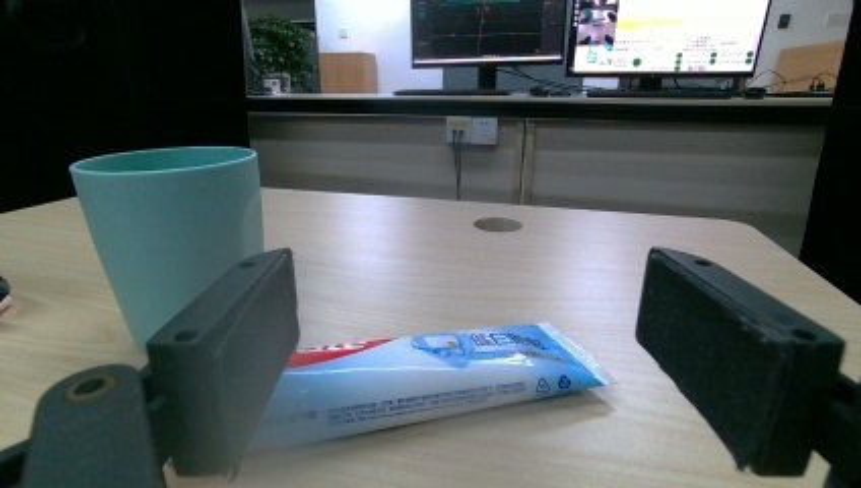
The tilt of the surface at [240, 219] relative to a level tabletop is 83 degrees.
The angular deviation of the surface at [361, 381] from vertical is 56 degrees.
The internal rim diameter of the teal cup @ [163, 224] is 82 mm.
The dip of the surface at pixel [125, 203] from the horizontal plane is 87 degrees.
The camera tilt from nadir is 70 degrees.
